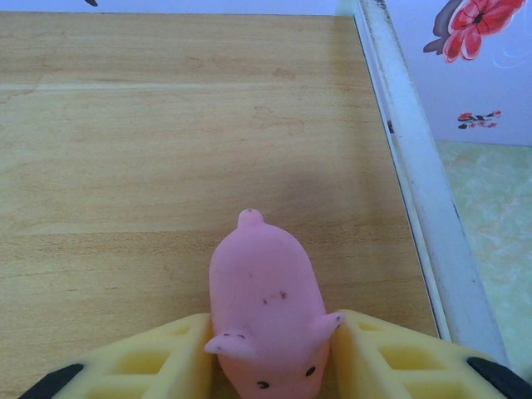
### If the white rail @ [411, 174] were nudged away from the picture's centre line, which way would it travel, right or left?
right

### With columns numbered from the right edge, is the column shift that would bring the top board @ [167, 125] to the centre positive or negative?
negative

